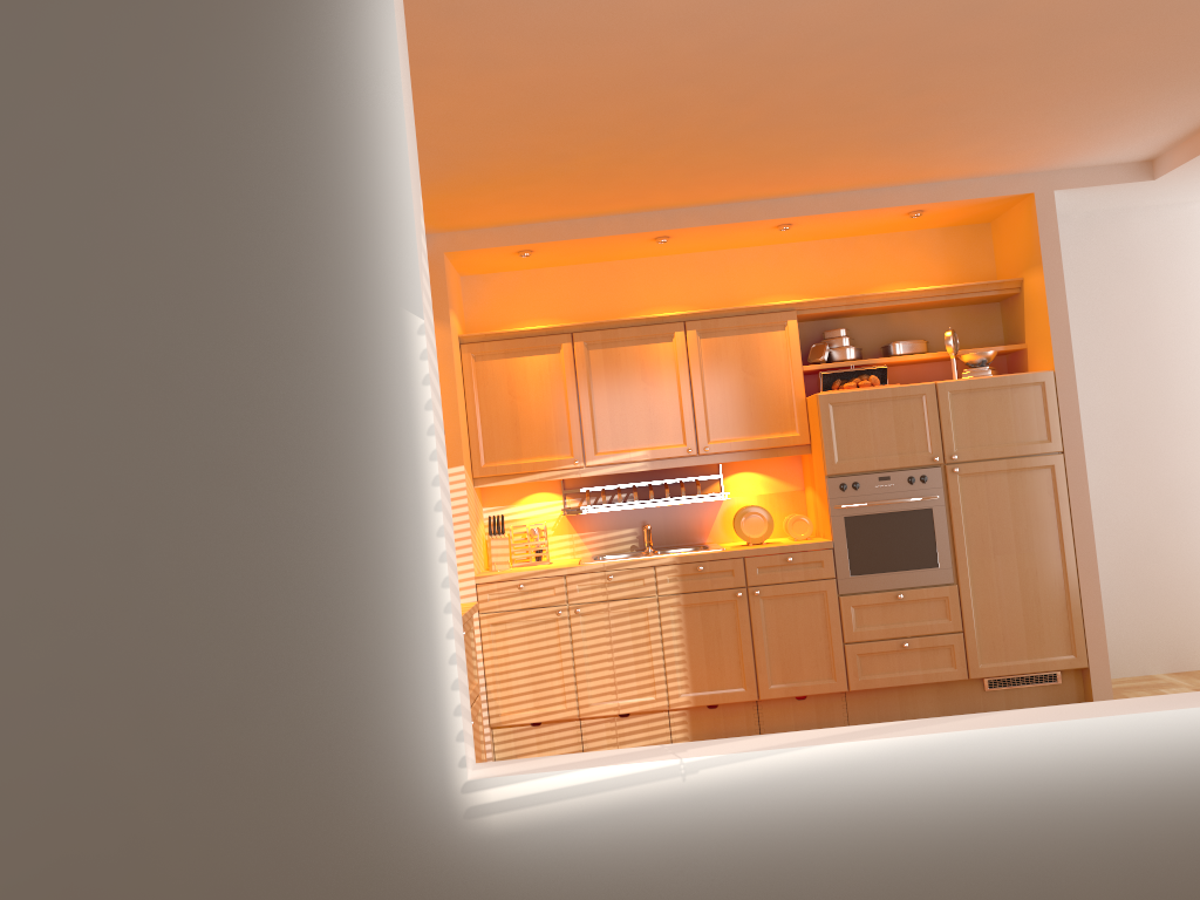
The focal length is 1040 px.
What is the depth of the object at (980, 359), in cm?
536.9
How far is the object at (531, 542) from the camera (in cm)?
562.8
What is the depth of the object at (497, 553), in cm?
547.0
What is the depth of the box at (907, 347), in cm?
568.9
